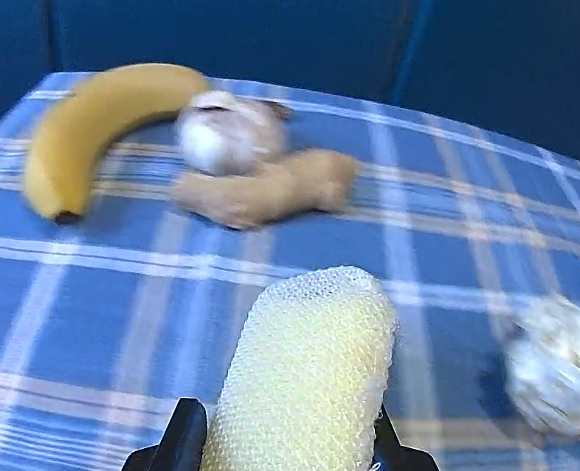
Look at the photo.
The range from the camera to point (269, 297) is 12.7 cm.
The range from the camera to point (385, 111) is 31.9 cm.
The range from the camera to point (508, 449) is 14.5 cm.
